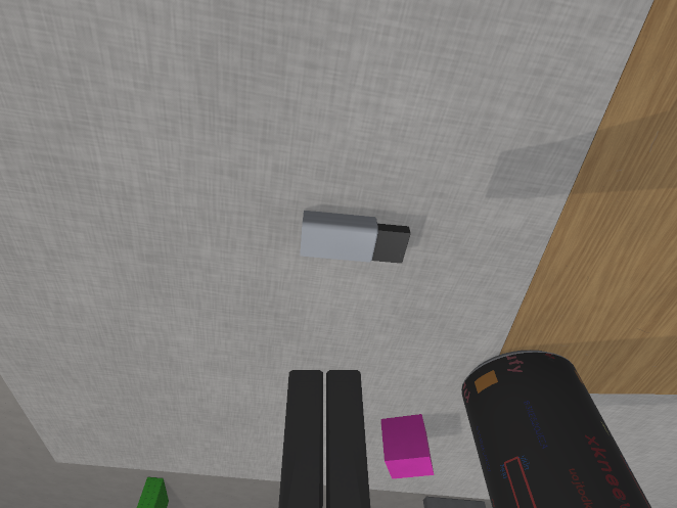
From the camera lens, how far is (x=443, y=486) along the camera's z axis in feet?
1.270

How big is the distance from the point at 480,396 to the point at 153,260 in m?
0.208

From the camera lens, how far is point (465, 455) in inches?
13.57

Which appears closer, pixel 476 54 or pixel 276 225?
pixel 476 54

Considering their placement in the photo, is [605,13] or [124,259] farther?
[124,259]

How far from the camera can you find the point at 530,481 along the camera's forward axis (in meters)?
0.196

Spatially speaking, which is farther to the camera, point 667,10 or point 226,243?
point 226,243

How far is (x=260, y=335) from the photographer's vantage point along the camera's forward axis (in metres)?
0.243

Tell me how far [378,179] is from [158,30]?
101 mm

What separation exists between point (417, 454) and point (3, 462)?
2.415m

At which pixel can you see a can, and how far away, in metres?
(550,453), 0.199 metres

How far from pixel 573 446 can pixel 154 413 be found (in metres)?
0.284

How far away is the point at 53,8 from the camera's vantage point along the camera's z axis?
134 millimetres

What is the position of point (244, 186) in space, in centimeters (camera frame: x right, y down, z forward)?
(-4.3, -3.1, 17.7)

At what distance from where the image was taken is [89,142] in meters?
0.164

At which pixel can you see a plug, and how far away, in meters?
(352, 238), 0.180 meters

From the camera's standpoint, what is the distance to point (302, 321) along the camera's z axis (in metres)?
0.234

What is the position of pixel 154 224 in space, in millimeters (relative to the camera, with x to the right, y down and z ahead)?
(-90, -15, 190)

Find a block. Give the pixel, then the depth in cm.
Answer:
(406,447), 28.5 cm

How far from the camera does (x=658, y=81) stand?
0.150 metres
